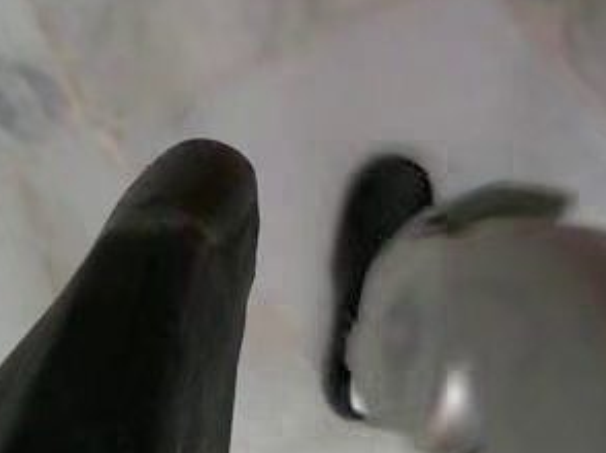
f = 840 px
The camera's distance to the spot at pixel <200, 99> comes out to 636 millimetres.
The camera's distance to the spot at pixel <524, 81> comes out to 618 millimetres.
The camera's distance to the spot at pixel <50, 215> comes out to 656 millimetres.
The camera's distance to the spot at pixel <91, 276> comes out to 72 millimetres.
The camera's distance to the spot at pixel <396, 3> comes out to 616 millimetres.
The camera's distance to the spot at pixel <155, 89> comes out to 638 millimetres.
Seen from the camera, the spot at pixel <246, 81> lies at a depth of 631 millimetres.
